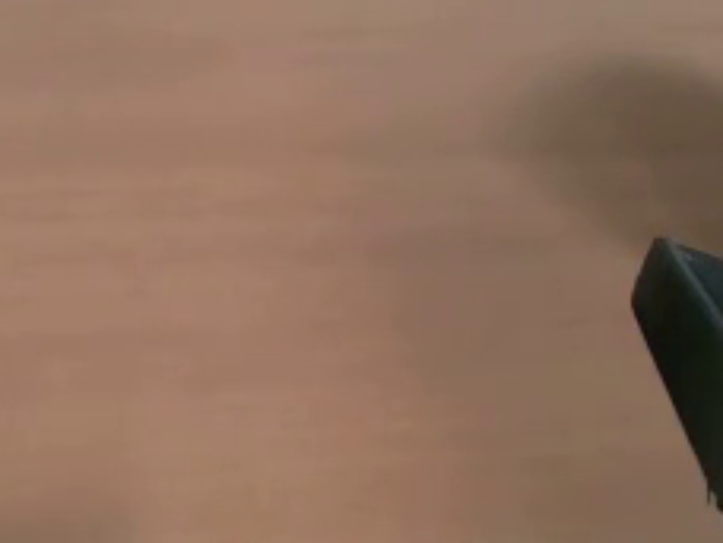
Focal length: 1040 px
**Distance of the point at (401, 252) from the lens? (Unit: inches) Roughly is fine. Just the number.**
19

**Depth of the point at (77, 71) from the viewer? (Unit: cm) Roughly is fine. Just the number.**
58

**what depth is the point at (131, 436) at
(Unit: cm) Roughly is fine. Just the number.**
38

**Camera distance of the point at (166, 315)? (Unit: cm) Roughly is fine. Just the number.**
44

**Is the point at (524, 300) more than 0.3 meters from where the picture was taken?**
yes

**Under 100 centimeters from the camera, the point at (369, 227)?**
yes

